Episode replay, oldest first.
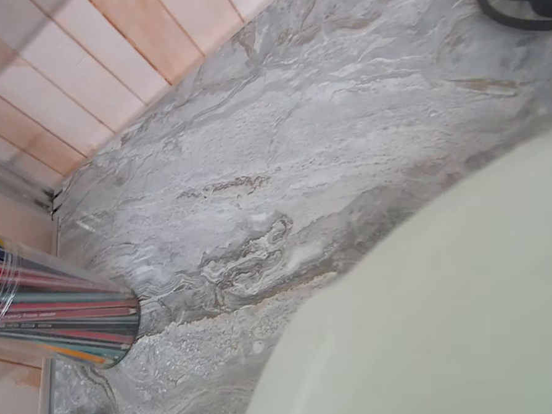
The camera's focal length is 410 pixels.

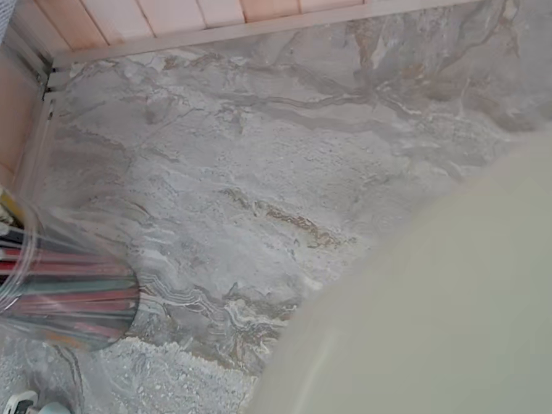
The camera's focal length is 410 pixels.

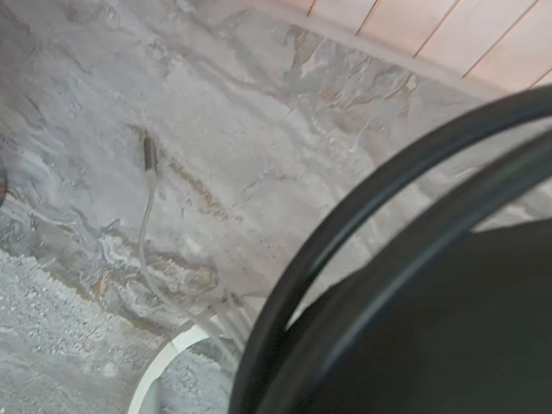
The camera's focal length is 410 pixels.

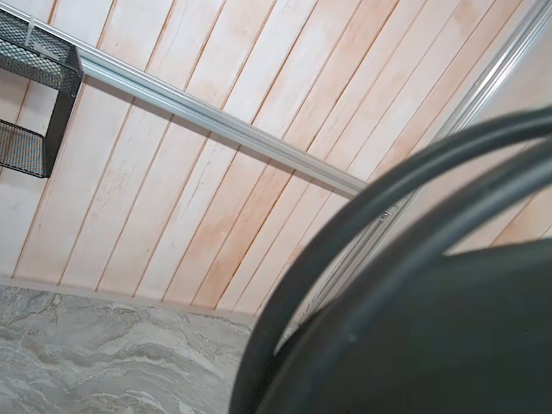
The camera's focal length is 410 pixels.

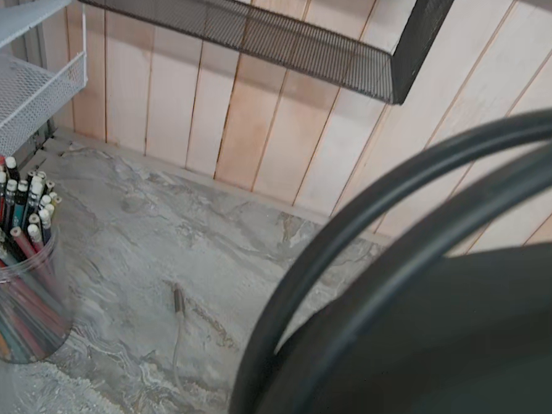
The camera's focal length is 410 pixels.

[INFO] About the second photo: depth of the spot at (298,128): 414 mm
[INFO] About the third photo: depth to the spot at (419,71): 507 mm
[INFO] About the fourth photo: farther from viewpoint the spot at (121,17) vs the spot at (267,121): the spot at (267,121)
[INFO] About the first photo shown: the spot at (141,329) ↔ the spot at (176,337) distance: 52 mm
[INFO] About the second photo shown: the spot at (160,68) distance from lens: 477 mm
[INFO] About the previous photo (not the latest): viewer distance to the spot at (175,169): 730 mm
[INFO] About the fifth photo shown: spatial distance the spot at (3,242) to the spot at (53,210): 42 mm
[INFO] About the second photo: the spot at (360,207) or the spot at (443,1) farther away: the spot at (443,1)
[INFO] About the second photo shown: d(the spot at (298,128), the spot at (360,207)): 98 mm
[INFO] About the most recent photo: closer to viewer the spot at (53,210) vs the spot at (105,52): the spot at (53,210)
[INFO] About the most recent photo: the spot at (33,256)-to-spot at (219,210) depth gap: 297 mm
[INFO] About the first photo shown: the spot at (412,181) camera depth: 334 mm
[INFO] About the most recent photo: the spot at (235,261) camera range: 556 mm
